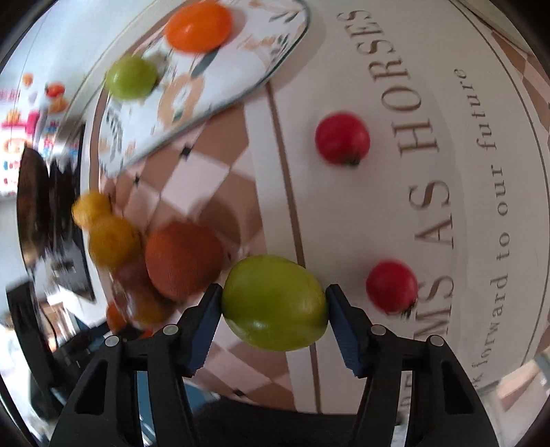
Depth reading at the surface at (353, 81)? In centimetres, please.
10.8 cm
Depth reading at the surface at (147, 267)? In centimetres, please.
12.1 cm
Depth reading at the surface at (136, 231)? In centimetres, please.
18.7 cm
